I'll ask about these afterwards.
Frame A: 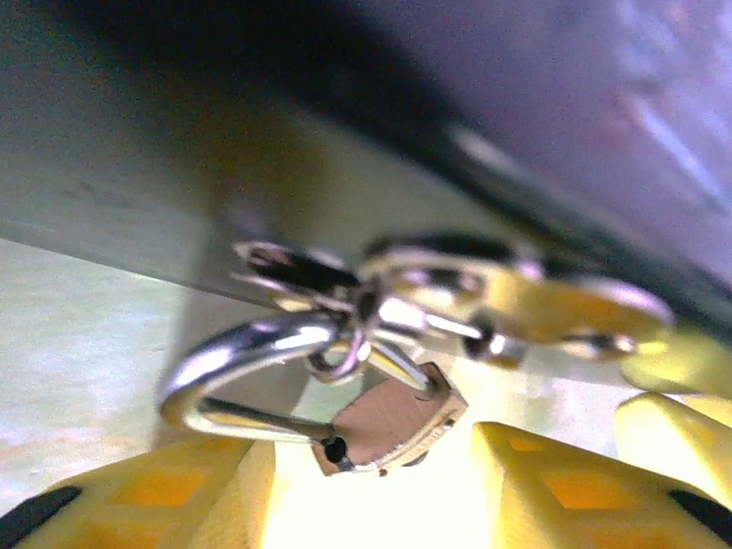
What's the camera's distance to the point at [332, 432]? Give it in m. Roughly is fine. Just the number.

0.10

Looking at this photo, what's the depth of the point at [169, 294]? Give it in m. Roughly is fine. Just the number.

0.09

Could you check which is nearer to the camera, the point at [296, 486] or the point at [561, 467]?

point at [561, 467]

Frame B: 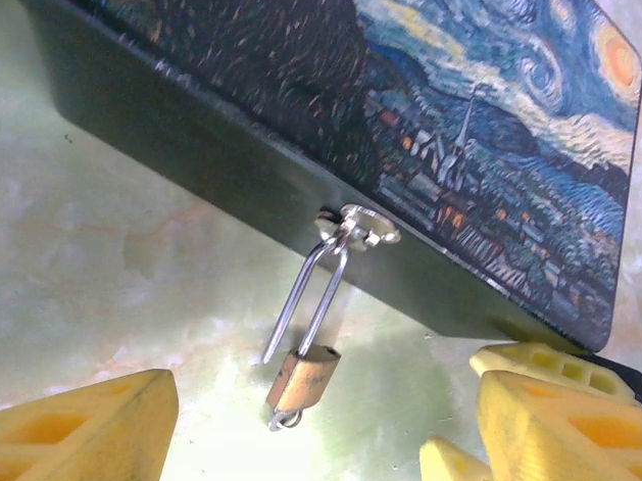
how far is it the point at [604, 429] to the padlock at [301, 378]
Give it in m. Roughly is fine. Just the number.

0.12

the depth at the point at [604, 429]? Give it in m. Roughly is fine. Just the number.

0.07

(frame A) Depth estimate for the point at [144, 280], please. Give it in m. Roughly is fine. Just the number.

0.09

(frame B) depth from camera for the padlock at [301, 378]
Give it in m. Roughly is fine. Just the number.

0.17

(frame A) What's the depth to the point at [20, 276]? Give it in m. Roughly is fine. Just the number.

0.07

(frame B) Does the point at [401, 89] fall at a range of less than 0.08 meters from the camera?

no

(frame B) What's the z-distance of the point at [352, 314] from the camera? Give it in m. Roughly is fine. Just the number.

0.21

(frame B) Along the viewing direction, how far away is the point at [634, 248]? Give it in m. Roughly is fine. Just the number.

0.35

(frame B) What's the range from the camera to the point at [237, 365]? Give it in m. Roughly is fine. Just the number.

0.18

